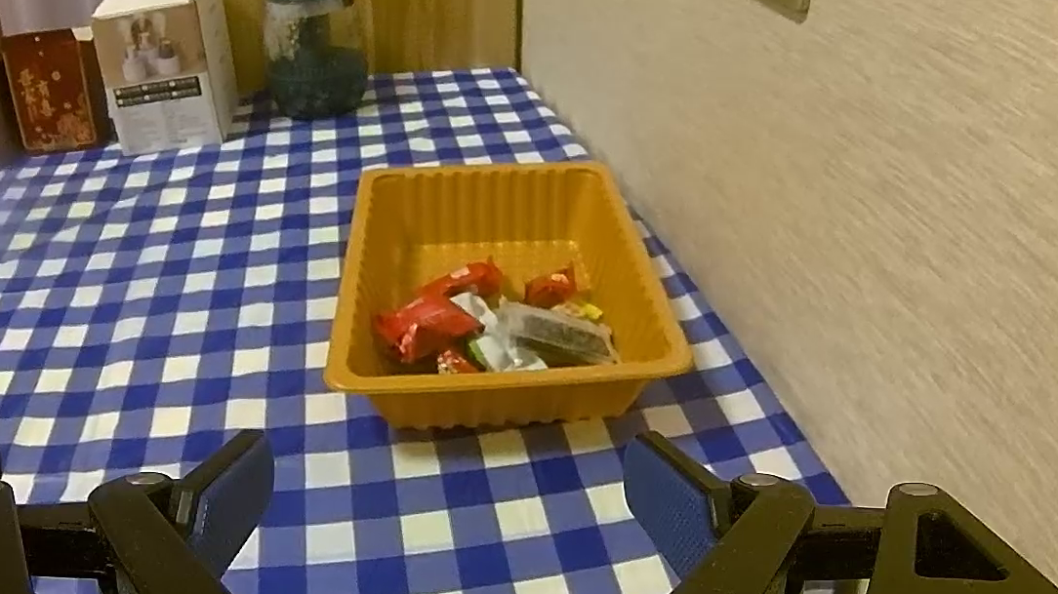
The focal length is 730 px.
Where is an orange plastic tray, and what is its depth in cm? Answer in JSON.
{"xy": [427, 220], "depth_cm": 63.9}
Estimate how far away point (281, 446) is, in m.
0.457
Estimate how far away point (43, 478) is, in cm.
42.7
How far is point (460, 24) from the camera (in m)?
0.978
